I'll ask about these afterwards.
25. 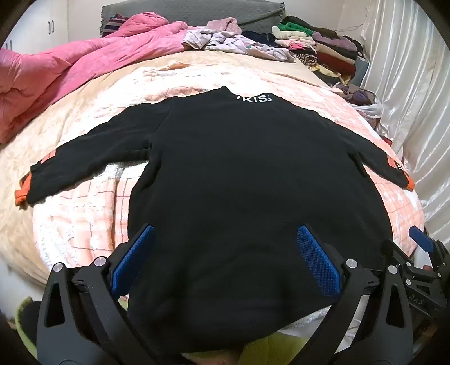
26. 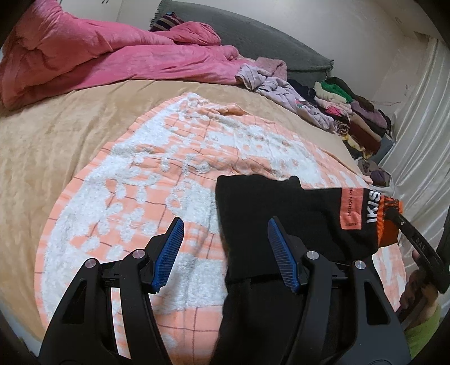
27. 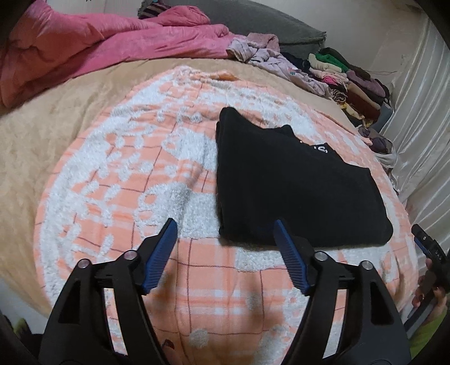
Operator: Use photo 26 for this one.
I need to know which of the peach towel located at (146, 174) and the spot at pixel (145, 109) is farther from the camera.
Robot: The spot at pixel (145, 109) is deeper.
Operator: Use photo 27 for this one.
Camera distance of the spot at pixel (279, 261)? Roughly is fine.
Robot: It's about 18 centimetres away.
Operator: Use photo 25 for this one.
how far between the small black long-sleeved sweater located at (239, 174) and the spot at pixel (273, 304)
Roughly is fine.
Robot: Estimated: 17 centimetres.
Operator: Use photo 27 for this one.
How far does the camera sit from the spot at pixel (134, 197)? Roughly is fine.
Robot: 18 centimetres.
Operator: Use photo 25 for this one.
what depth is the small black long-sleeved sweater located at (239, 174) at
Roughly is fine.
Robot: About 23 centimetres from the camera.
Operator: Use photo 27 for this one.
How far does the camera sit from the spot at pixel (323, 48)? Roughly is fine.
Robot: 125 centimetres.
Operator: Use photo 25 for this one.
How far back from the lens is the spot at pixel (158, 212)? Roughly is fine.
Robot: Around 18 centimetres.
